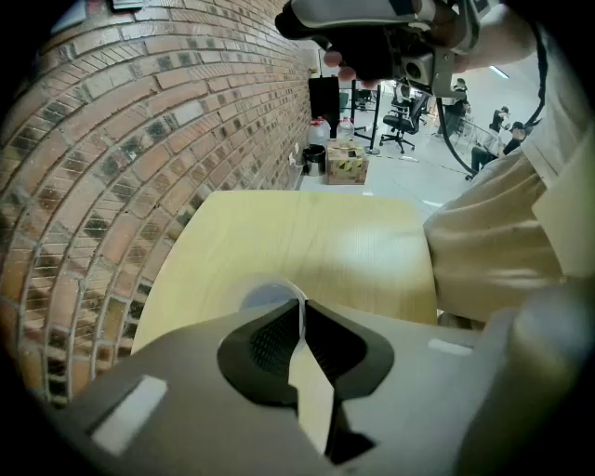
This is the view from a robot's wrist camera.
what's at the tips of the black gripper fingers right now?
a pale, rounded object, maybe a cup
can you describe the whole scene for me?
a gripper with black fingers is over a light wood-coloured tabletop next to a brick wall, and a person is holding another device at the top of the view. further back there's a pale floor with a cardboard box, black office chairs and a few people.
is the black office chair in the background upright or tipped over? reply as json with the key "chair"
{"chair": "upright"}
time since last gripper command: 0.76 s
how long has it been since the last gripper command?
0.76 s
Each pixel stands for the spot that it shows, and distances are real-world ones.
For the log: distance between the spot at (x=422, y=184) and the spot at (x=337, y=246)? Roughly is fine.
roughly 77 inches
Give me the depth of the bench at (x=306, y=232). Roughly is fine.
roughly 11 inches
